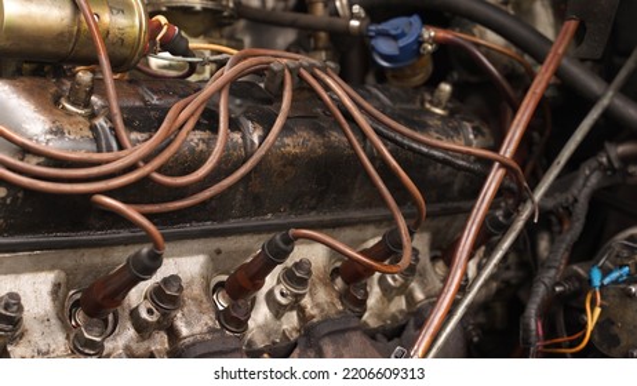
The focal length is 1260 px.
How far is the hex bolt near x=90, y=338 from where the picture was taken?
1.110 metres, roughly.

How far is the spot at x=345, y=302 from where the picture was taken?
1.280 metres, roughly.

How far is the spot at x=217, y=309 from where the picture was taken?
1.200 metres, roughly.

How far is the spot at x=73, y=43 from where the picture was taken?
1.110 metres, roughly.

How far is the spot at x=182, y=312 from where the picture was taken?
1.159 metres, roughly.

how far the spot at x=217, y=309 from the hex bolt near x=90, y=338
Around 0.139 metres.

